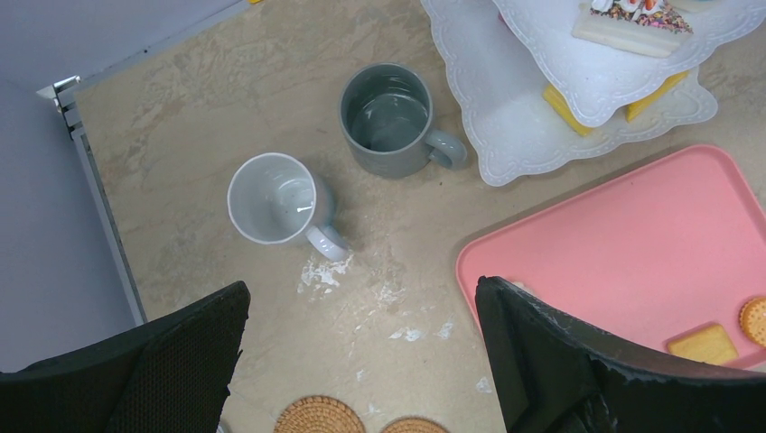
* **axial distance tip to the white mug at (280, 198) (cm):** 24
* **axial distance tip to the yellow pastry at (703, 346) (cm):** 8
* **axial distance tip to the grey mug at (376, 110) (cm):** 29
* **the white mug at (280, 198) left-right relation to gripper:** left
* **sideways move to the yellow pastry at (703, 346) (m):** 0.32 to the right
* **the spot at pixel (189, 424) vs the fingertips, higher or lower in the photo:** lower
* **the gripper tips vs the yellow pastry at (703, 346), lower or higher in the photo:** higher
